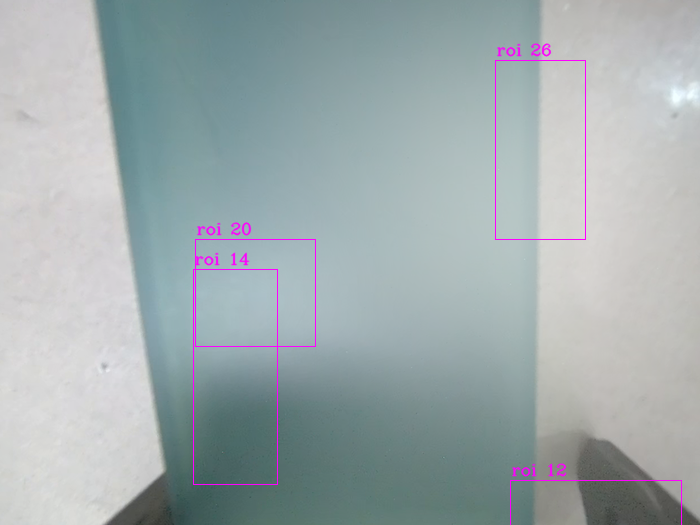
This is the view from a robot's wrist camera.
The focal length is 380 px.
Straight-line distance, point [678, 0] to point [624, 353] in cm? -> 7.5 cm
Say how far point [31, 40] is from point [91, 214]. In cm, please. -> 3.7 cm
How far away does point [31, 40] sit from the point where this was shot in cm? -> 9.3 cm
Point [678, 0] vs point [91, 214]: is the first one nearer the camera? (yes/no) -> yes
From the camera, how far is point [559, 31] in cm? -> 7.6 cm
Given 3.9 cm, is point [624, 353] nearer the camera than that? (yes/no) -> no
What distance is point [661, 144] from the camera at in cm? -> 7.6 cm
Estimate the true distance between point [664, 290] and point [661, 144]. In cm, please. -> 3.2 cm
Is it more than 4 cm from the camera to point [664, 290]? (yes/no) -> yes
